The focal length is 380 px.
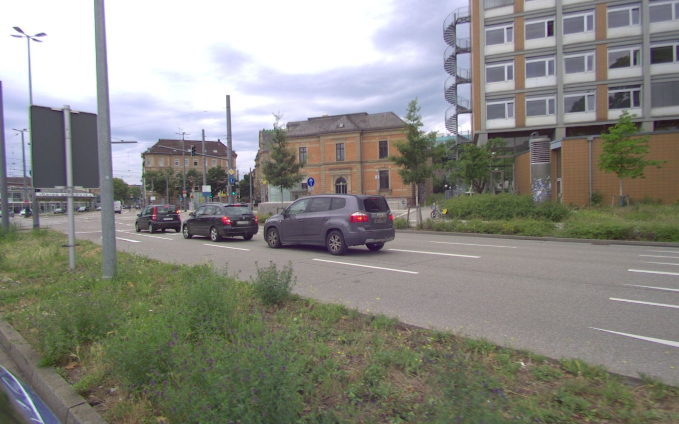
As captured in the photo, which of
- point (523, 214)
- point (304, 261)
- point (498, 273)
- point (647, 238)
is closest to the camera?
point (498, 273)

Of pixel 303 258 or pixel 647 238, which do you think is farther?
pixel 647 238

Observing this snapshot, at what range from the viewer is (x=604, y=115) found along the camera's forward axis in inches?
1400

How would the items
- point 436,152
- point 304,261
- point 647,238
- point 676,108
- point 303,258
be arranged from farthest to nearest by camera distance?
point 676,108 → point 436,152 → point 647,238 → point 303,258 → point 304,261

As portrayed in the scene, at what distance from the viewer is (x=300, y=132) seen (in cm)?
5882

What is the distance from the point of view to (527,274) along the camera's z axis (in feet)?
24.7

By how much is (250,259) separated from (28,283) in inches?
182

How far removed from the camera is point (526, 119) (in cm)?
3767

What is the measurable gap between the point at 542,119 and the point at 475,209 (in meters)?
20.2

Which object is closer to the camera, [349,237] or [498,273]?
[498,273]

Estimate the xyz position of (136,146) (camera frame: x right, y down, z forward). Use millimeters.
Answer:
(-16474, -5199, 30756)

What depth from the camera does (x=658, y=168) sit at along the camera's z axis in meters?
24.3

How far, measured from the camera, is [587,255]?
10449 mm

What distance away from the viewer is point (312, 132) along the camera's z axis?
190 feet

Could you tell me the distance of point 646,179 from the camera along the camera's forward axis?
65.0ft

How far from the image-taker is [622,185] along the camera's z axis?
24992 millimetres

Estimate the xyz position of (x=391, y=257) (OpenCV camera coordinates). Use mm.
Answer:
(1392, 1186, 10287)

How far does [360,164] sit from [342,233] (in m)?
44.5

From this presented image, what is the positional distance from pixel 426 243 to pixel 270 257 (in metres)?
6.47

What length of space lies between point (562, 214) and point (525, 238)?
594cm

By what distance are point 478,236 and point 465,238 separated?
1.72ft

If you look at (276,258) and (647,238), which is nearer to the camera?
(276,258)

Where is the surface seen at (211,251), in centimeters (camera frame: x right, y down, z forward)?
(-405, 120, 1208)
